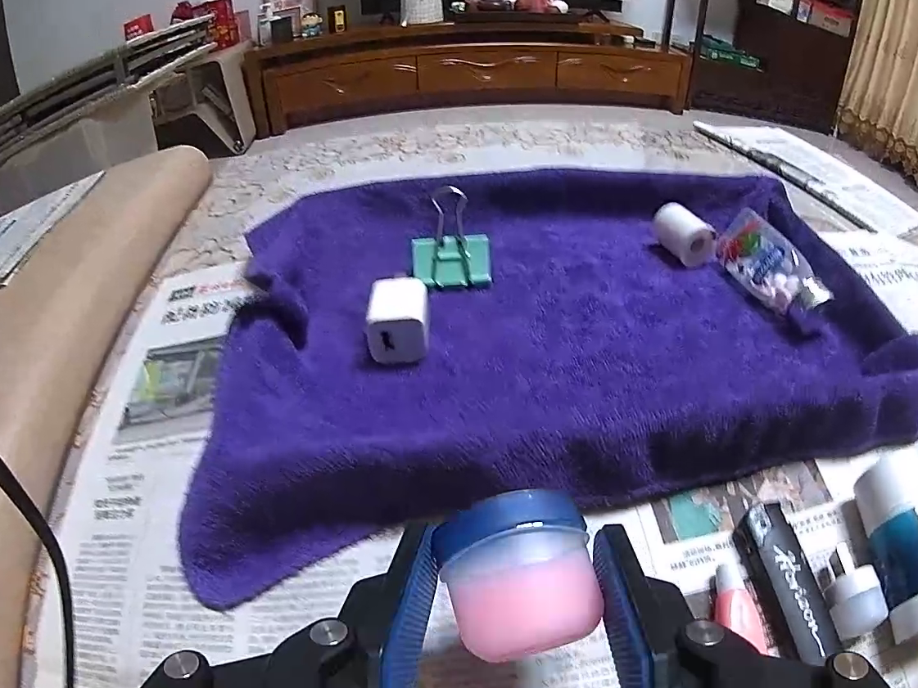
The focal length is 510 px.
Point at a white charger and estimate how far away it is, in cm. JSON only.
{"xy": [399, 322], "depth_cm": 21.1}
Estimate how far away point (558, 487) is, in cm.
17.1
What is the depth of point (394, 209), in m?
0.290
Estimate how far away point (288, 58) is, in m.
1.466
